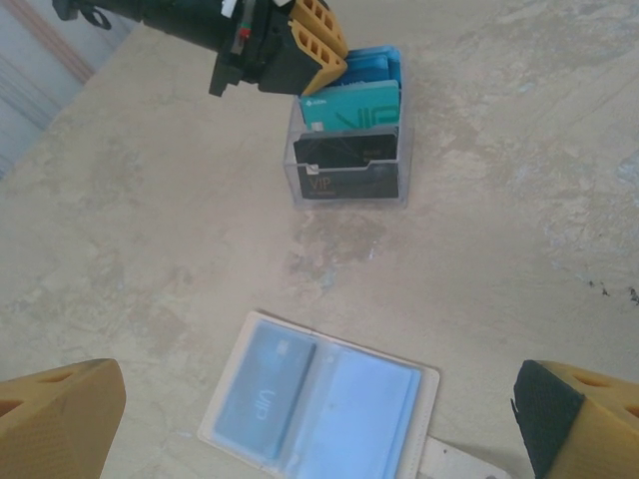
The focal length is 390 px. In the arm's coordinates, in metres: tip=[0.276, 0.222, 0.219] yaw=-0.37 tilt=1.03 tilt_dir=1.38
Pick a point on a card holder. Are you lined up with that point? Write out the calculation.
Card holder: at (310, 404)
Where the gripper would land if lowered vertically: (408, 437)
Gap right in the picture ≈ -0.068 m
Gap up in the picture ≈ 0.022 m
Picture right, in the arm's axes = (cos(yaw), sin(yaw)) = (cos(-0.37), sin(-0.37)) = (0.932, -0.362)
Picture up, in the arm's axes = (-sin(yaw), cos(yaw)) = (0.362, 0.932)
Move = gap right · picture right + gap up · picture up = -0.068 · (0.932, -0.362) + 0.022 · (0.362, 0.932) = (-0.055, 0.045) m
Target = tip + move = (0.276, 0.222) + (-0.055, 0.045) = (0.221, 0.267) m
Length of the move = √((-0.055)² + 0.045²) = 0.071 m
Lined up (within 0.02 m)? 0.071 ≥ 0.02, so no
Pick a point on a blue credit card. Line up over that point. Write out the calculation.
Blue credit card: at (254, 419)
Where the gripper would land if lowered vertically: (408, 437)
Gap right in the picture ≈ -0.112 m
Gap up in the picture ≈ 0.013 m
Picture right, in the arm's axes = (cos(yaw), sin(yaw)) = (cos(-0.37), sin(-0.37)) = (0.932, -0.362)
Picture up, in the arm's axes = (-sin(yaw), cos(yaw)) = (0.362, 0.932)
Move = gap right · picture right + gap up · picture up = -0.112 · (0.932, -0.362) + 0.013 · (0.362, 0.932) = (-0.100, 0.053) m
Target = tip + move = (0.276, 0.222) + (-0.100, 0.053) = (0.176, 0.275) m
Length of the move = √((-0.100)² + 0.053²) = 0.113 m
Lined up to begin with (within 0.02 m)? 0.113 ≥ 0.02, so no
